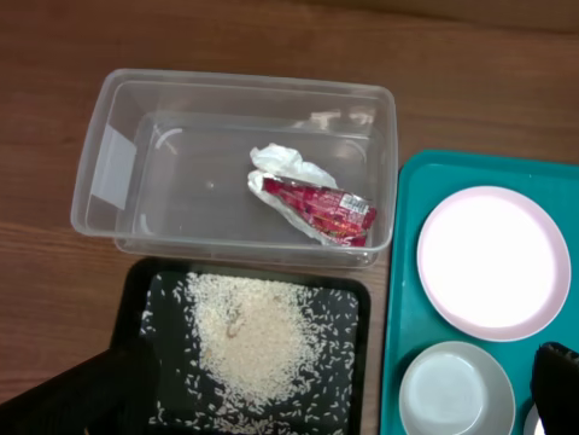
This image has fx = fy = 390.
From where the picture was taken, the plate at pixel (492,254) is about 49 centimetres away.
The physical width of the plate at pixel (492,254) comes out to 19 centimetres.
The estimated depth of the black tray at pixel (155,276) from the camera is 46 centimetres.
